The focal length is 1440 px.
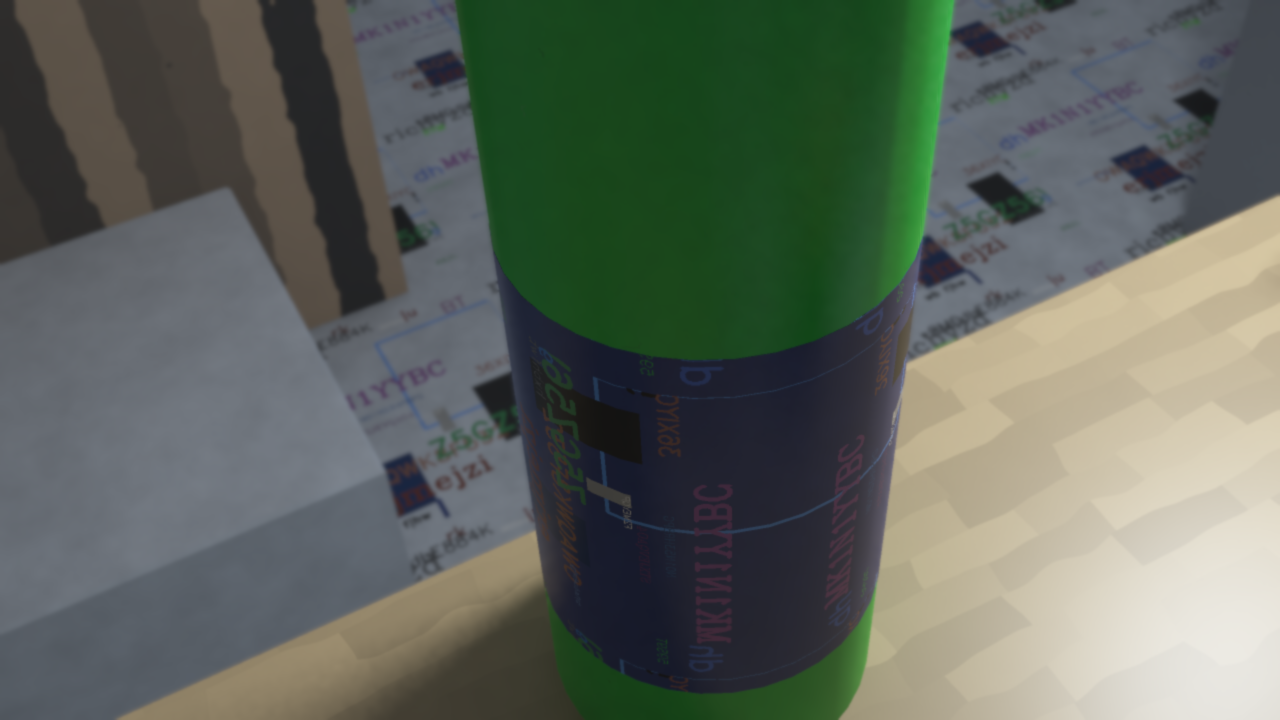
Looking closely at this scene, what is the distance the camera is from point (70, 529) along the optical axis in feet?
4.194

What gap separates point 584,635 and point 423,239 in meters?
1.608

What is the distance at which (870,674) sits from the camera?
0.391m

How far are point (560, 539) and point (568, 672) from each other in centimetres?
6.5

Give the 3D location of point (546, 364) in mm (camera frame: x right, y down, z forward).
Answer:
(-18, 1, 282)

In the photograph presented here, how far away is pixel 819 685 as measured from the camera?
35.7 centimetres

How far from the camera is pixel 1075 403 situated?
0.456m

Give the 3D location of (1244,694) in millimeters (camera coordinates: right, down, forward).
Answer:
(161, 89, 382)

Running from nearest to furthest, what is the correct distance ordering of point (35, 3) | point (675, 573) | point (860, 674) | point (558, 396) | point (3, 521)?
point (558, 396)
point (675, 573)
point (860, 674)
point (3, 521)
point (35, 3)

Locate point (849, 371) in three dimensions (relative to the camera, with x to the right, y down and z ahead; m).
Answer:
(0.040, 0.002, 0.276)

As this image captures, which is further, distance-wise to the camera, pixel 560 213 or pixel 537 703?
pixel 537 703

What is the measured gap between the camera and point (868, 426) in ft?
0.970

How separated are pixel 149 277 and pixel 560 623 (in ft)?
4.127

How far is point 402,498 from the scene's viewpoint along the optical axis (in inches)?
63.39

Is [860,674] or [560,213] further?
[860,674]

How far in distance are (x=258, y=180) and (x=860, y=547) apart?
4.605 ft

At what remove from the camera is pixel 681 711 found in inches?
13.83

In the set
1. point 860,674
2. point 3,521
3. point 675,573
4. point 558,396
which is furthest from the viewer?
point 3,521

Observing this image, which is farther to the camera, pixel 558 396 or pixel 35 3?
pixel 35 3

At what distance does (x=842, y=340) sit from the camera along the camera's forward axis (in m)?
0.268

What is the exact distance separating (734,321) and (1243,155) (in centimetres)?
164.3

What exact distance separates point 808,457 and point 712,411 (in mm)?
28

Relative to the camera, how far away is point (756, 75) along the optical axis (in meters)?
0.217
